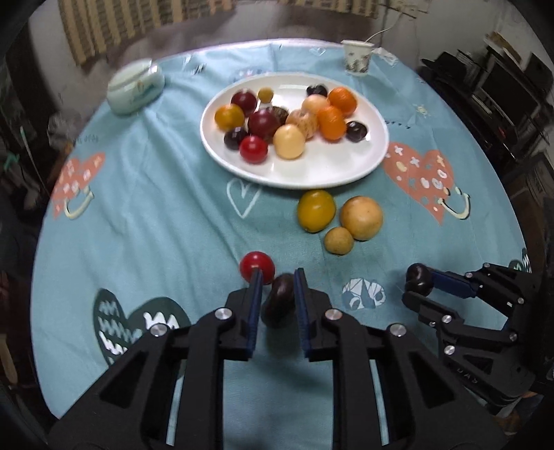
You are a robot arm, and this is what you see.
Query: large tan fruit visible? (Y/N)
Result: Y
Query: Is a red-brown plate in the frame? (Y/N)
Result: N
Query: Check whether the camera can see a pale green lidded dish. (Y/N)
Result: Y
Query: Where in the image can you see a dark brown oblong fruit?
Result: 279,300
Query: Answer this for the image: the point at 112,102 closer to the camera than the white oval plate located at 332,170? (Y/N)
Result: N
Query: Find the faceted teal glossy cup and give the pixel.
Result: Not in this picture
